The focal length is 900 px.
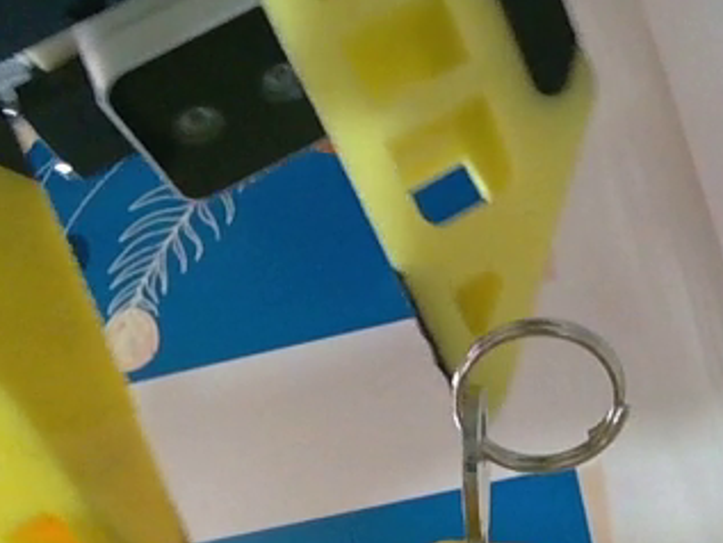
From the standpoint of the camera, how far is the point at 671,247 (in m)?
0.598

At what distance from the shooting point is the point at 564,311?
2.004ft

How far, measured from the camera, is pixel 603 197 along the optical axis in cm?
62.8

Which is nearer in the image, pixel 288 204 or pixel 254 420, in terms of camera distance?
pixel 254 420

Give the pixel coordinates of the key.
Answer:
(473, 525)

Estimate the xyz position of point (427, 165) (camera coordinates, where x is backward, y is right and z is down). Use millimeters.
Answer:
(-85, 6, -10)

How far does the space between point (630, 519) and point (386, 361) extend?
198 millimetres

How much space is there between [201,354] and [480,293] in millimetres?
617

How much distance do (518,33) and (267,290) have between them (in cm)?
61.4

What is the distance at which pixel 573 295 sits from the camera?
0.613m

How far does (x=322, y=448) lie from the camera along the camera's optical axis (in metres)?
0.633

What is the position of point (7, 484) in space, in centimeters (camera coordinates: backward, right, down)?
(-8.5, -3.2, 1.9)

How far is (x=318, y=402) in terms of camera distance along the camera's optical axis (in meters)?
0.645

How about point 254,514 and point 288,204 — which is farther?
point 288,204

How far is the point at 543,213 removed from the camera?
8.5 cm

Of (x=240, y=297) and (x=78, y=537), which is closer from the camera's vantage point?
(x=78, y=537)

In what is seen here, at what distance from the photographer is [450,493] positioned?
594 mm

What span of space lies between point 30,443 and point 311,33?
0.044m
